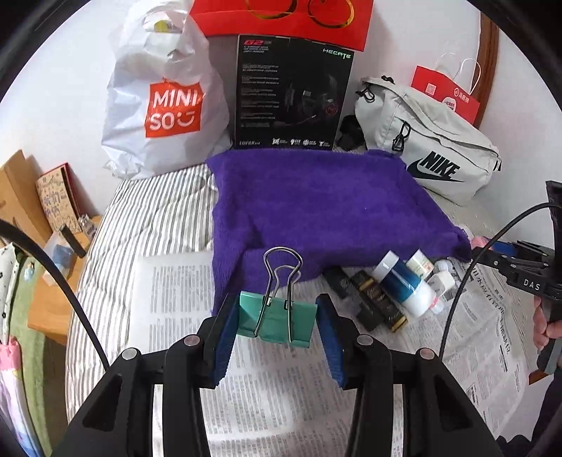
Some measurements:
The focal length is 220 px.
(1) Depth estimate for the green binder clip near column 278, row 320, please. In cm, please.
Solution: 10.5 centimeters.
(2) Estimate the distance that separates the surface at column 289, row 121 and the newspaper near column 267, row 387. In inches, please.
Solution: 16.3 inches.
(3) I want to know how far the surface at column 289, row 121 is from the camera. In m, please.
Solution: 0.366 meters.
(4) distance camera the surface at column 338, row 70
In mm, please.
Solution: 288 millimeters.
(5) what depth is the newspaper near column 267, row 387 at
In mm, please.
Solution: 148 millimeters.
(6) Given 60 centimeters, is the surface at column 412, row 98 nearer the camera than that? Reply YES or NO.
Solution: YES.
